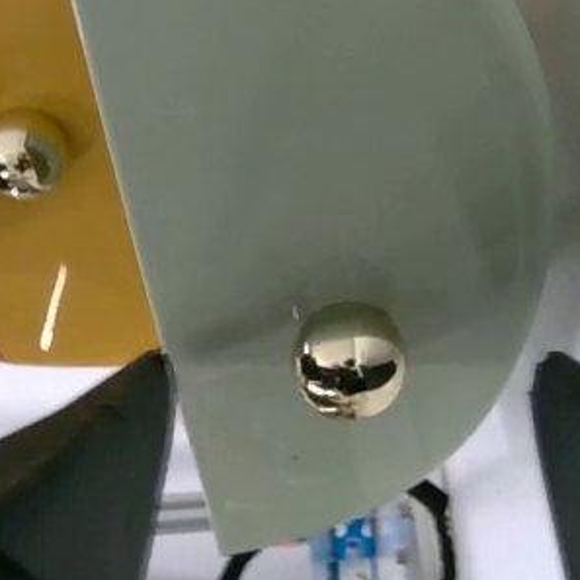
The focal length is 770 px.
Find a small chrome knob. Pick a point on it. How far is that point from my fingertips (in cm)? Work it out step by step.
Where the fingertips would meet: pixel (353, 367), depth ≈ 14.9 cm
Small chrome knob: pixel (350, 348), depth ≈ 14.5 cm
Ahead = object depth − fingertip depth = 14.5 − 14.9 = -0.4 cm
Right of the fingertips ≈ 0.0 cm
Down from the fingertips ≈ -0.4 cm
Straight-line distance = √(ahead² + right² + down²) = √((-0.4)² + 0.0² + (-0.4)²) = 0.6 cm
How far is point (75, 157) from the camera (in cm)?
21.0
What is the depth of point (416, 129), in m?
0.125
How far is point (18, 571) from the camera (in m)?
0.081
